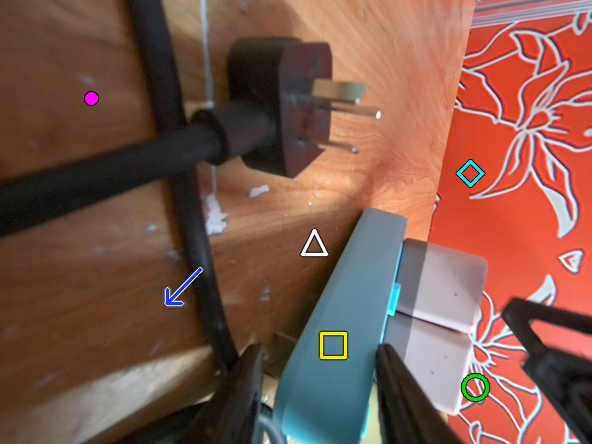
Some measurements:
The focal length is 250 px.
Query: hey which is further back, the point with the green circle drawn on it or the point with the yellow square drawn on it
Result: The point with the green circle drawn on it
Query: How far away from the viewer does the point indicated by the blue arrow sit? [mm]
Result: 71 mm
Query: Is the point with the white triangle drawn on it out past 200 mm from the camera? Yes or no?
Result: No
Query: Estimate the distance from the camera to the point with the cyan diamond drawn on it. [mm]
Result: 536 mm
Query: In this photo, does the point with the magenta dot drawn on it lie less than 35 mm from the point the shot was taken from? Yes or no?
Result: No
